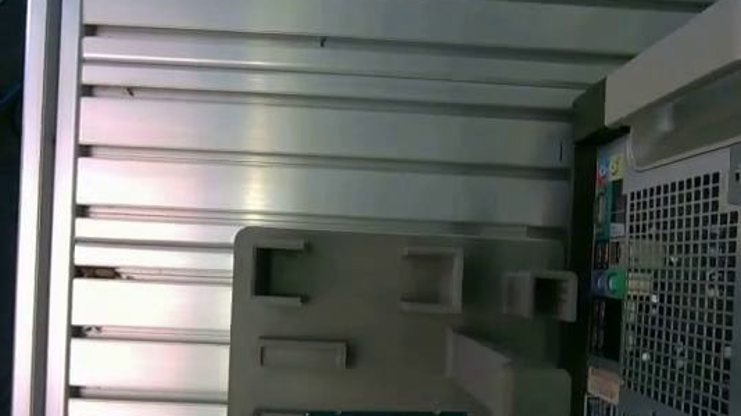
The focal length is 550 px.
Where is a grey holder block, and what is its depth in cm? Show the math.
Location: (533, 293)
Edges: (503, 296), (576, 296)
Size in the image = 576 - 503 = 73 px
Actual size ≈ 4.5 cm
Distance = focal length * actual size / size in the image = 550 * 4.5 / 73 = 33.9 cm
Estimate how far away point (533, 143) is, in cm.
36.6
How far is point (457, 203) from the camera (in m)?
0.365
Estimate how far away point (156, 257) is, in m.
0.360
